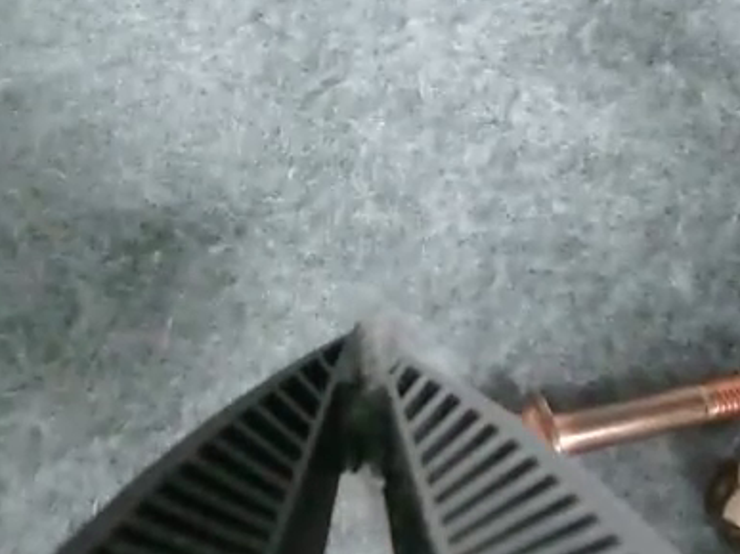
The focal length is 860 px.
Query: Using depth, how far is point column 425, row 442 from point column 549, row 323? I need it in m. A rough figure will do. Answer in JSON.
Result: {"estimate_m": 0.11}
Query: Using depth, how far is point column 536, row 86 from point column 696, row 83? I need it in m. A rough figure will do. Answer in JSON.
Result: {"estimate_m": 0.04}
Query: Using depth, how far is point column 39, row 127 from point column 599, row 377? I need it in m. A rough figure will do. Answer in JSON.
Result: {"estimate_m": 0.15}
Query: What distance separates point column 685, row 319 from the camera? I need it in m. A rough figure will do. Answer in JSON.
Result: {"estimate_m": 0.20}
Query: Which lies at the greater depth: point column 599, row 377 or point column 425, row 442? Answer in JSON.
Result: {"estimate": "point column 599, row 377"}
